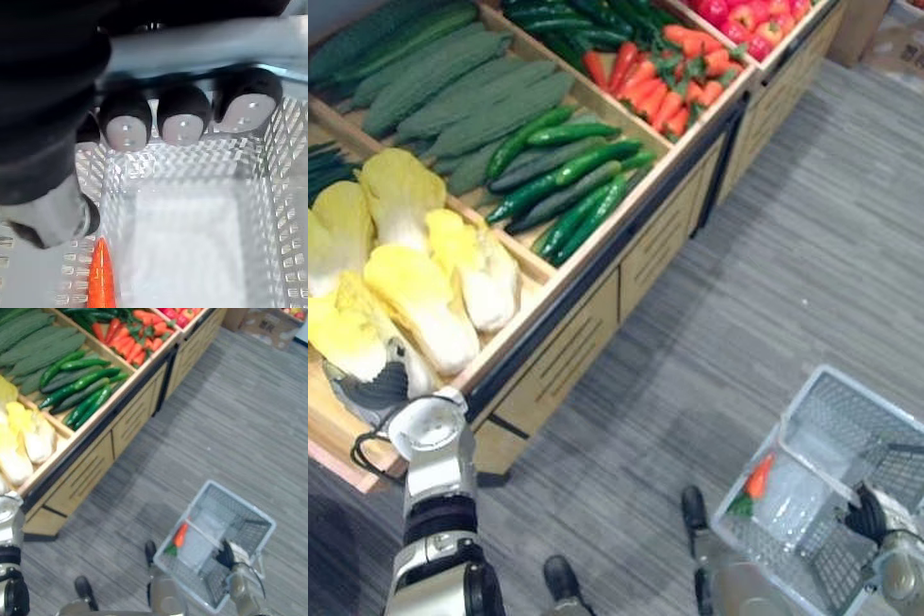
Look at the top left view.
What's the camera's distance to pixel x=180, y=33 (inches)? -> 2.9 in
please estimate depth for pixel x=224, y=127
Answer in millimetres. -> 96 mm
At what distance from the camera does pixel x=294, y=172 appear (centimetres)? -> 25.7 cm
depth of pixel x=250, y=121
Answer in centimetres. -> 9.0 cm
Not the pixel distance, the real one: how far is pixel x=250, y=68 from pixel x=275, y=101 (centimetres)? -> 1.2 cm
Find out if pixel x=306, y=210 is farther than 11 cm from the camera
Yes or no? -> yes
